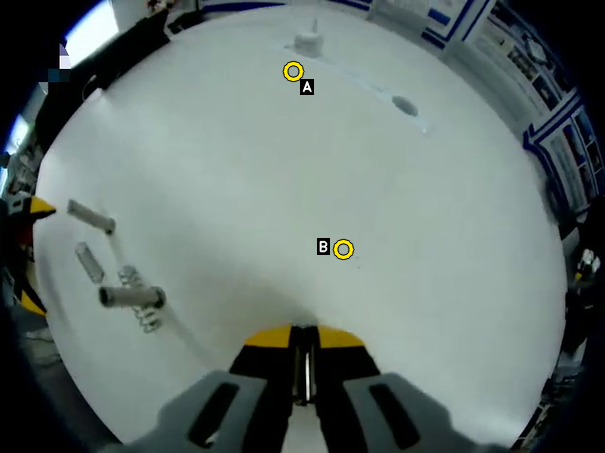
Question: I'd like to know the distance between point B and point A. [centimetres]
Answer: 23.3

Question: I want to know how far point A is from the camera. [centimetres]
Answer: 19.5

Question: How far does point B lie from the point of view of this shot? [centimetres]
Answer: 14.0

